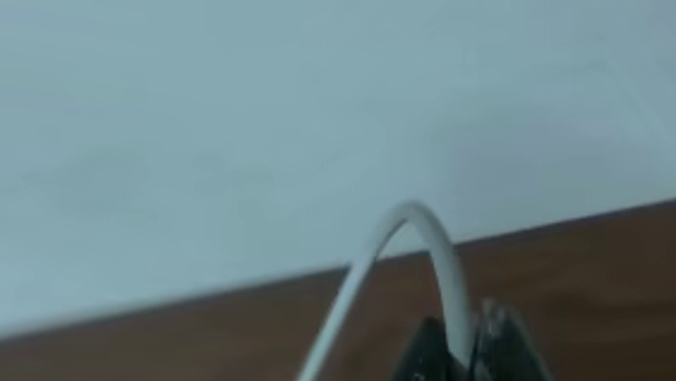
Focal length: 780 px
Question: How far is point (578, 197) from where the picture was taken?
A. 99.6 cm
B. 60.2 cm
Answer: B

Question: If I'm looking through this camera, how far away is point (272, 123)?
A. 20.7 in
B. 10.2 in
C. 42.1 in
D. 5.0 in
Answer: A

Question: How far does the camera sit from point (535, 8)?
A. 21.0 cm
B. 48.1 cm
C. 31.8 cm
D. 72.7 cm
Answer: B

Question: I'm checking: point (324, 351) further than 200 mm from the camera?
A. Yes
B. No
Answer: A

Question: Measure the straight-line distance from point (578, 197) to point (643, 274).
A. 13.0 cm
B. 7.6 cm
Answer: B

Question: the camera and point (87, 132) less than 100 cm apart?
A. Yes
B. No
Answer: A

